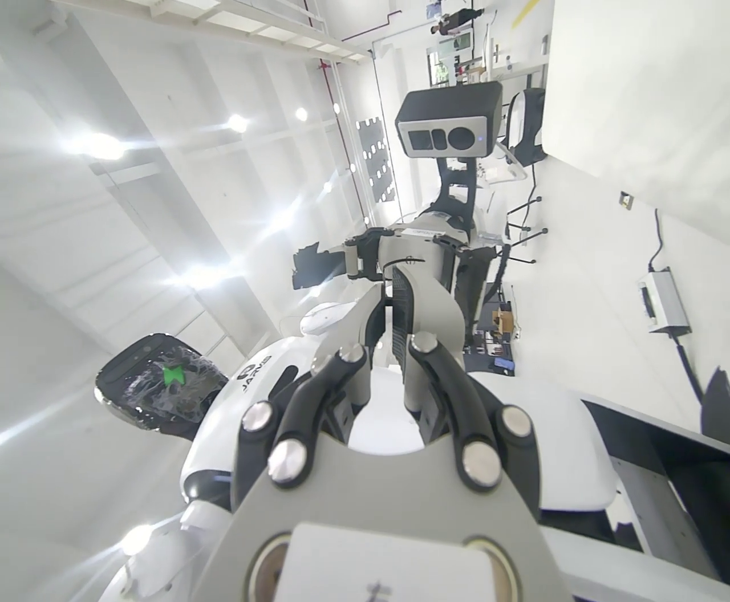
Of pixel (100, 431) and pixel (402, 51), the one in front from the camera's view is pixel (100, 431).
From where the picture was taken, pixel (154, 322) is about 3.5 m away.
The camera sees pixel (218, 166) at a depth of 3.9 m.
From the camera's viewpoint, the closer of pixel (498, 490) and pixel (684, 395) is pixel (498, 490).
